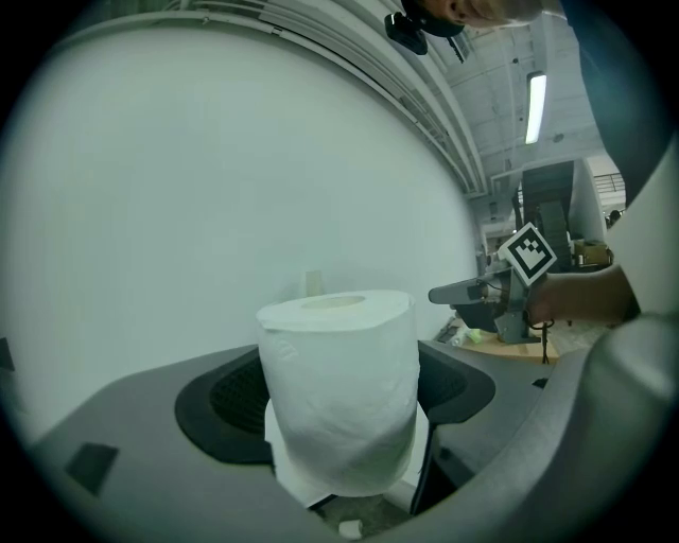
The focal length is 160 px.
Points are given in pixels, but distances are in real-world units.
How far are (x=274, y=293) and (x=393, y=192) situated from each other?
812 mm

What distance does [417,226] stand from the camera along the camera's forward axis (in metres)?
0.986

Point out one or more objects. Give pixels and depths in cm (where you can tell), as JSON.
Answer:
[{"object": "peg", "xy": [313, 283], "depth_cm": 38.2}, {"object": "roll", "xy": [340, 393]}]

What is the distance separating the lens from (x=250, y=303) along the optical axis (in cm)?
35.9

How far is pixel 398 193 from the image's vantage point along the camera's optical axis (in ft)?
2.851

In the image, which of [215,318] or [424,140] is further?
[424,140]

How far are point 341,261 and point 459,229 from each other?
235.7 cm

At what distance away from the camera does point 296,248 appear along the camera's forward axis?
1.471 feet

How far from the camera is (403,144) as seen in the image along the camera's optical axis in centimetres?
107.3

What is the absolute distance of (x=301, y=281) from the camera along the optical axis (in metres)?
0.450

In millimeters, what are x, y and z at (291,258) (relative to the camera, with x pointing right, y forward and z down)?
(-137, 436, -34)

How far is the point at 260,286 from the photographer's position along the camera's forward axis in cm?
37.7

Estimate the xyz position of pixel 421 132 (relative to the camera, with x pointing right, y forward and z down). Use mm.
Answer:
(993, 1461, -1689)

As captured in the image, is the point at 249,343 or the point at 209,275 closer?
the point at 209,275

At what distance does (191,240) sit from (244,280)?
156 mm

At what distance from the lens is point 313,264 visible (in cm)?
48.0

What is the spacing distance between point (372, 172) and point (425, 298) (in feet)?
2.730

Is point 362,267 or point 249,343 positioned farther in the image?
point 362,267
